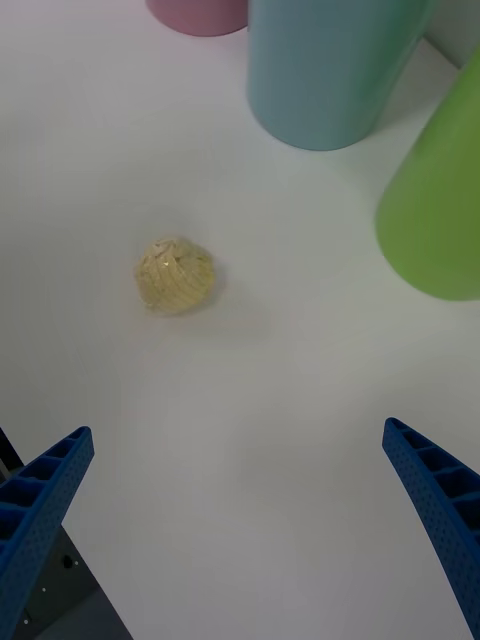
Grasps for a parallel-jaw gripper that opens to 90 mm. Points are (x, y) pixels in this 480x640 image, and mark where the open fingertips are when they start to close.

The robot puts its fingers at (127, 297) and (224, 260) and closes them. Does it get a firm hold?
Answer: Yes

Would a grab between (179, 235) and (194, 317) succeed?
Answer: Yes

